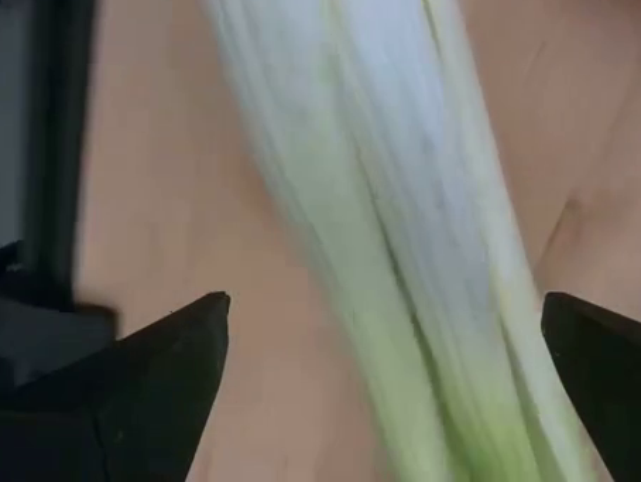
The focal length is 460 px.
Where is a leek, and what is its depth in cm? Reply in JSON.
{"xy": [345, 43], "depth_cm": 12.3}
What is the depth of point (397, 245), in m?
0.14
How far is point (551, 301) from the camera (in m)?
0.10
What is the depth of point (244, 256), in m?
0.15
